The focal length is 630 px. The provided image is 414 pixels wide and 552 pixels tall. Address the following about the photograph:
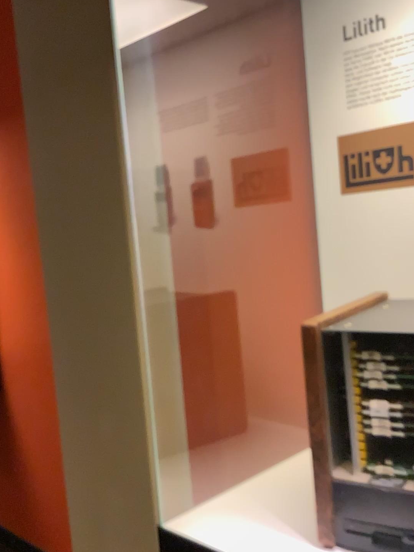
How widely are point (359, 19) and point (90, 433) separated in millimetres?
1570

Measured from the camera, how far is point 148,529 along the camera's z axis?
78.3 inches

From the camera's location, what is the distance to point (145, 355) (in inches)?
62.4

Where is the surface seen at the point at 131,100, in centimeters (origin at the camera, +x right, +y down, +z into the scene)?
(-24, -56, 198)

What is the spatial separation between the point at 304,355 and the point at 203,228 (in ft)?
0.88

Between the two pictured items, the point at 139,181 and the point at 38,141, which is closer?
the point at 139,181

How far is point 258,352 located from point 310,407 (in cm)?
78

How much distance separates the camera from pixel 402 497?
97cm

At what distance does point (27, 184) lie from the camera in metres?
2.56

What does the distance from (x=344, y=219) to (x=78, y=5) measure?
44.6 inches

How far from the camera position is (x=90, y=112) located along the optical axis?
6.46ft

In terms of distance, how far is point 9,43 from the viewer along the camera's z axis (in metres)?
2.58

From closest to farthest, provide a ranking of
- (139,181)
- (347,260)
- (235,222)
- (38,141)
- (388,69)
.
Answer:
(388,69) < (347,260) < (235,222) < (139,181) < (38,141)

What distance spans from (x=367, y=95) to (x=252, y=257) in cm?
55

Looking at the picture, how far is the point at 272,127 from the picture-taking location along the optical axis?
5.32ft

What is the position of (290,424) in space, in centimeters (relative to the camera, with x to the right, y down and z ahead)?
(22, 40, 170)

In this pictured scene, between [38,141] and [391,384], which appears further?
[38,141]

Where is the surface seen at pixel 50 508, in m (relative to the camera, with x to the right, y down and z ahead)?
(-0.68, 1.01, 2.75)

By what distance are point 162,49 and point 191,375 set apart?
3.37 ft

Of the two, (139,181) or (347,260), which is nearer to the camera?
(347,260)

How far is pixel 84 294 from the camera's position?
211 cm

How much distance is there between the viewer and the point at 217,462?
1943 millimetres

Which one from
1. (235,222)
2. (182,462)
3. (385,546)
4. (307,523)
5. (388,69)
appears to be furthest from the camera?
(182,462)
